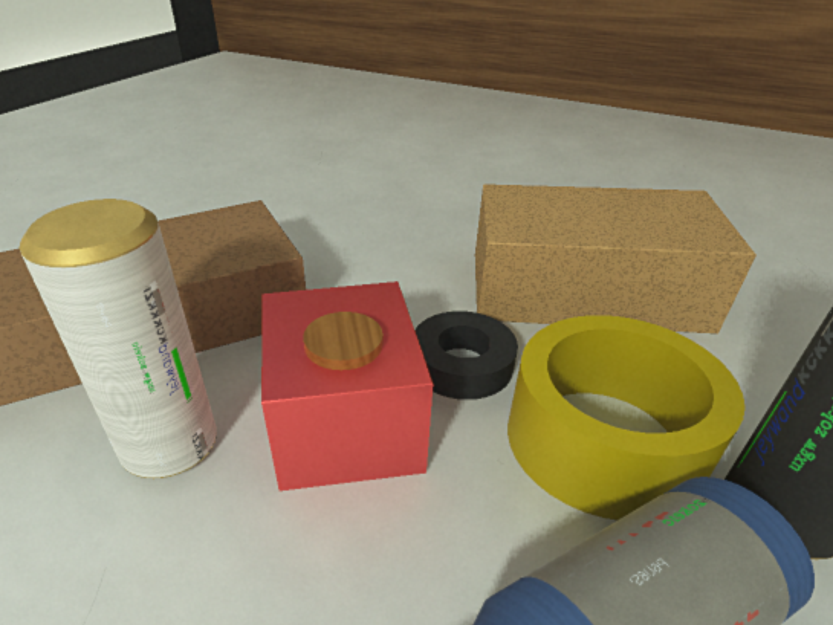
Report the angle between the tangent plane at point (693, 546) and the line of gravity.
around 89°
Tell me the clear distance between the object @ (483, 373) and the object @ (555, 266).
around 0.7 in
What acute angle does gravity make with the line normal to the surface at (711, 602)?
around 32°
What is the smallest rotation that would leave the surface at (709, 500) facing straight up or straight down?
around 22°
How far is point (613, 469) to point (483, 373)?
around 3.7 in
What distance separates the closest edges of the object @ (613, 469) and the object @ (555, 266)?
around 2.1 in
